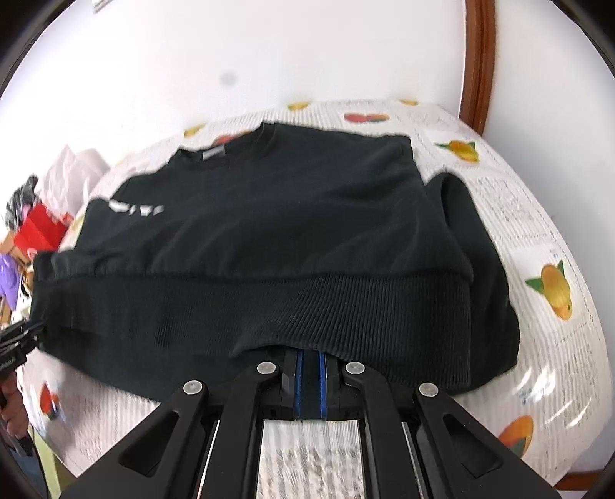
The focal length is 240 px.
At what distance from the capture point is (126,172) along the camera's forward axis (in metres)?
0.401

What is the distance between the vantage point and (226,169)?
11.38 inches

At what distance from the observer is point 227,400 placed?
0.197 feet

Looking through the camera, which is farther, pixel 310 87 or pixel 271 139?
pixel 310 87

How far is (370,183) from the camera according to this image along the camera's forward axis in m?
0.197

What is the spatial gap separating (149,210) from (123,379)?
227 mm

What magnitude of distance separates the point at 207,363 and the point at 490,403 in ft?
0.617

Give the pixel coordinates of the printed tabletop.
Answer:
(553,238)

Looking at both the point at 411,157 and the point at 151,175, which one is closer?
the point at 411,157

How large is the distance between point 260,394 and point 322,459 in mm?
83

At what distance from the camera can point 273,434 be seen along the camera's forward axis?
111mm

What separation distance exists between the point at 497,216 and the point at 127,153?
809 millimetres

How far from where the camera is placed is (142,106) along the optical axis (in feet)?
1.253

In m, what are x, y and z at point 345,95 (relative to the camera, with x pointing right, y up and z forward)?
(0.082, 0.380, 0.442)

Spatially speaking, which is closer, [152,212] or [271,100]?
[152,212]

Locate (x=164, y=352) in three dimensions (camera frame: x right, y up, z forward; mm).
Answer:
(-95, -60, 126)

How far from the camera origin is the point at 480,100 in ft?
1.164

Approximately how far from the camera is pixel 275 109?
1.440ft
